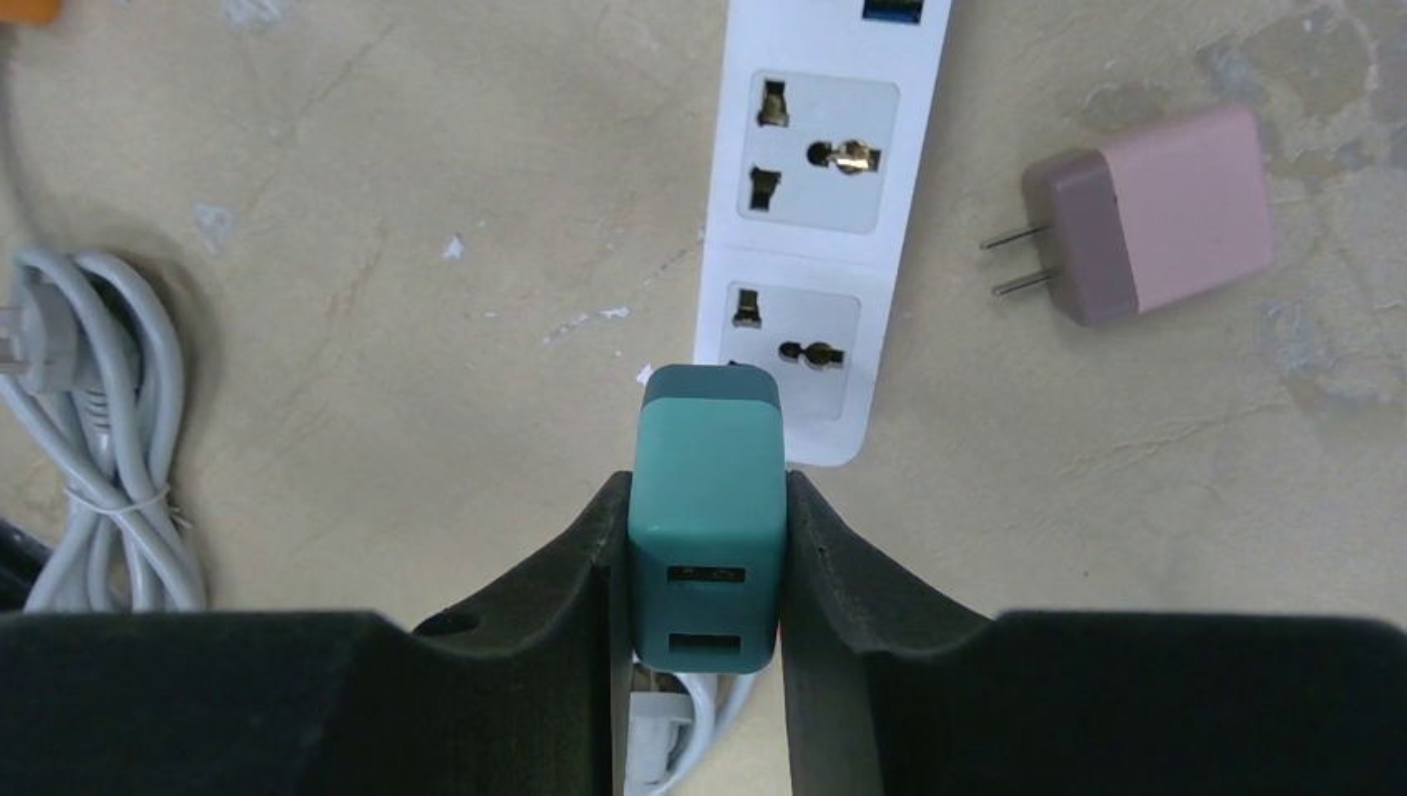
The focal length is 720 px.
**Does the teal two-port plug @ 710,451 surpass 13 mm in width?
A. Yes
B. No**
A. Yes

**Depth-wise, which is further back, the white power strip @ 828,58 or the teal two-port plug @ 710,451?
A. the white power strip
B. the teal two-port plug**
A. the white power strip

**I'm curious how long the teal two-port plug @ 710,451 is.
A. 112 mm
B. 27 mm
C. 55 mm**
C. 55 mm

